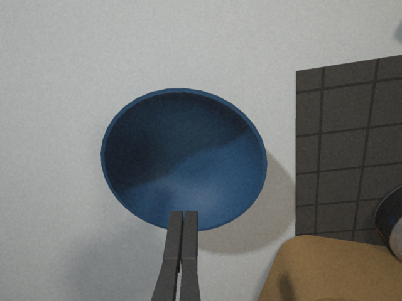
farthest of the spot at (140, 209) and the spot at (0, 273)	The spot at (0, 273).
farthest of the spot at (47, 247) and the spot at (286, 167)	The spot at (47, 247).
farthest of the spot at (354, 226) and the spot at (348, 144)	The spot at (354, 226).
distance camera to the bowl at (183, 157)	24.2 cm.
